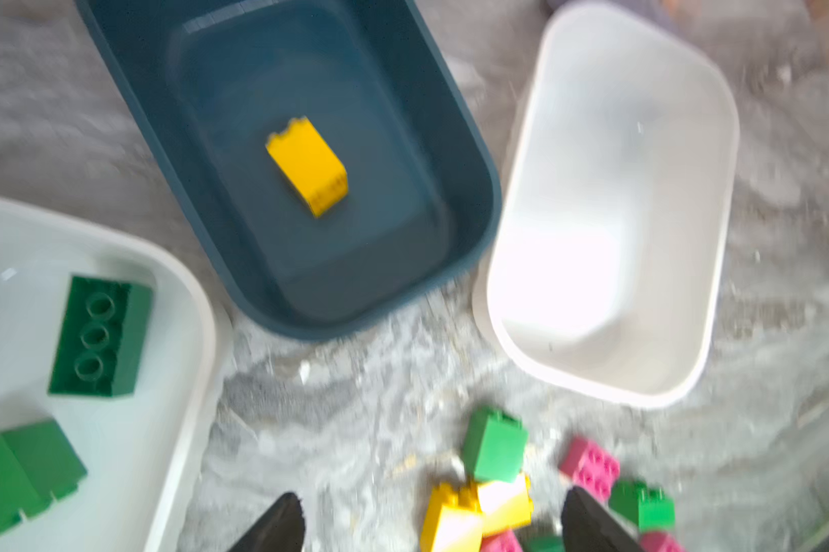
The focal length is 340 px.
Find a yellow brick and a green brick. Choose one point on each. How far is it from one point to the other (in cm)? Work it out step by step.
Yellow brick: pixel (301, 153), depth ~ 21.4 cm
Green brick: pixel (108, 307), depth ~ 19.9 cm
Offset in the image plane ~ 14.0 cm
Depth offset = 21.4 - 19.9 = 1.5 cm
Distance = sqrt(offset in the image plane**2 + depth offset**2) = sqrt(14.0**2 + 1.5**2) = 14.1 cm
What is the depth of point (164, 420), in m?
0.216
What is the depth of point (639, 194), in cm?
30.4
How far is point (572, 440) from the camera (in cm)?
27.7
